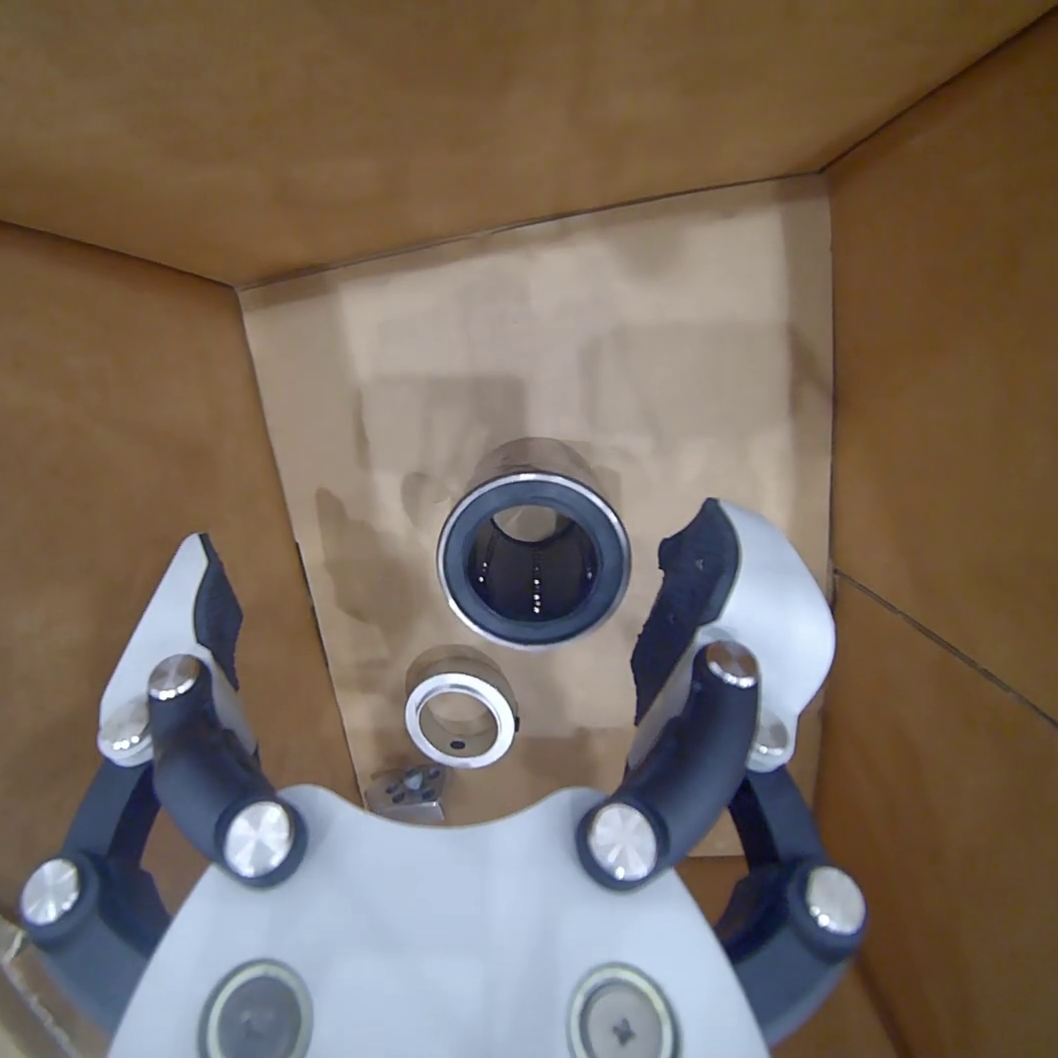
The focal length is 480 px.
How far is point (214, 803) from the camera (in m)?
0.063
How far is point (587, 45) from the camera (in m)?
0.075
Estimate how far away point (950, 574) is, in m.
0.117
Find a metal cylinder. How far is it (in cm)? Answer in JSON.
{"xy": [535, 549], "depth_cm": 17.9}
